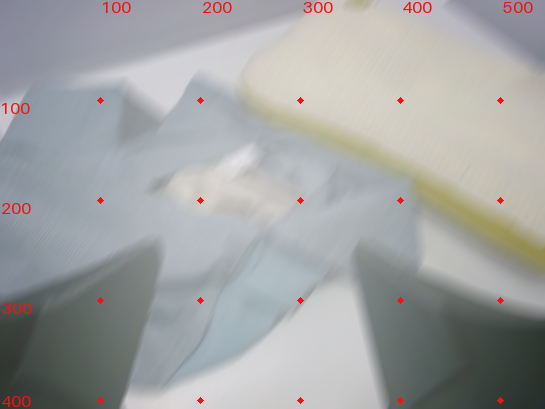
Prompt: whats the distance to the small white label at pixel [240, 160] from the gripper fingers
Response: Distance is 299 mm.

